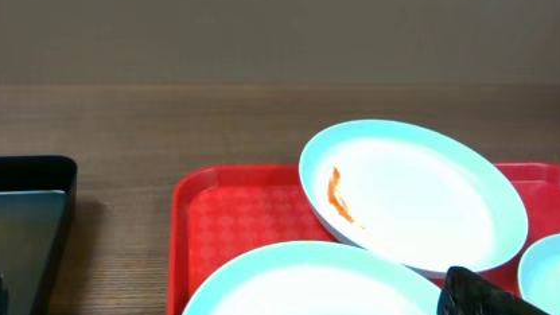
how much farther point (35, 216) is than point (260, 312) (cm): 5
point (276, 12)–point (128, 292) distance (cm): 41
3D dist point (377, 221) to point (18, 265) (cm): 28
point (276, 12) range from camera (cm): 58
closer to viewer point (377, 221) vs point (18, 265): point (18, 265)
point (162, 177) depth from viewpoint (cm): 41
